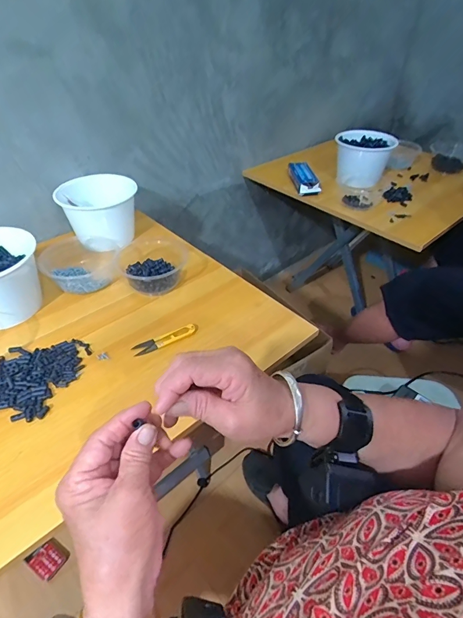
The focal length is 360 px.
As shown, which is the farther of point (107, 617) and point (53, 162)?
point (53, 162)

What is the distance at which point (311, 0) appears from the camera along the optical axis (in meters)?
0.819

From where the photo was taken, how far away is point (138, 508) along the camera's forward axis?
23.3cm

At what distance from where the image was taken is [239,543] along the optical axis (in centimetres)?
78.6

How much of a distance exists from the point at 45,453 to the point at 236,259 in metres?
0.853

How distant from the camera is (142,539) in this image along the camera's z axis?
0.749 ft

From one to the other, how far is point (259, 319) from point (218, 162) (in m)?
0.544

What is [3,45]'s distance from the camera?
0.586 meters

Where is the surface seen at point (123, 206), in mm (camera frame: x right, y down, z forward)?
(-220, -207, 740)

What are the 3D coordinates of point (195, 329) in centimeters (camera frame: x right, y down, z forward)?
(-5.9, 3.3, 59.0)

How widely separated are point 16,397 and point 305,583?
1.402ft

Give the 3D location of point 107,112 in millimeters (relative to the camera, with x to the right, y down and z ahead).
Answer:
(-250, -398, 738)

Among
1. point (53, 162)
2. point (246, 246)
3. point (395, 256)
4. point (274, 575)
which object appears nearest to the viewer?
point (274, 575)

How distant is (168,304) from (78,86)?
0.447 meters

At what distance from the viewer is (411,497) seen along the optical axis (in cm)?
26.6

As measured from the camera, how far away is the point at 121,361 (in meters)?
0.549

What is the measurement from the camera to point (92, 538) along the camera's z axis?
22.0 centimetres

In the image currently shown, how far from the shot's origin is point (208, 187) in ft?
3.238

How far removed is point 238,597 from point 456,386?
85.3 cm

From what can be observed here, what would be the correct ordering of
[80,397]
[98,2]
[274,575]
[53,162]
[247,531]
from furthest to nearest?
[247,531] → [53,162] → [98,2] → [80,397] → [274,575]

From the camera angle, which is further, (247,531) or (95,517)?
(247,531)

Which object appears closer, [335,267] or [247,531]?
[247,531]

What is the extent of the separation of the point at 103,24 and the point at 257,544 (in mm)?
1052
